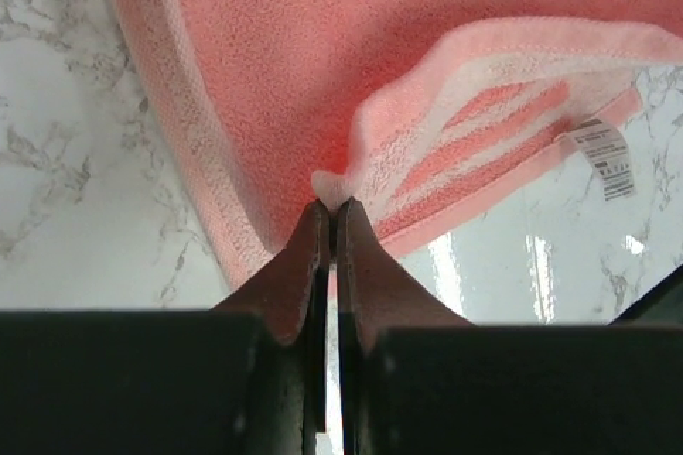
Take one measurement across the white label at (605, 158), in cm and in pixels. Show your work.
True span ~ 2.0 cm
Endpoints: (593, 167), (626, 146)
Span in the image = sqrt((626 - 593)**2 + (167 - 146)**2) = 39 px
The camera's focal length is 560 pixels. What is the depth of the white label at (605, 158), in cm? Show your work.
Distance from the camera = focal length * true span / span in the image = 560 * 2.0 / 39 = 28.7 cm
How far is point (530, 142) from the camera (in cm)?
26.2
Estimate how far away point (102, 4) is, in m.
0.162
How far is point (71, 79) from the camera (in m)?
0.162
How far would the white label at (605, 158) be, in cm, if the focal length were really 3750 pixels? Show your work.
Distance from the camera = focal length * true span / span in the image = 3750 * 2.0 / 39 = 192.3 cm
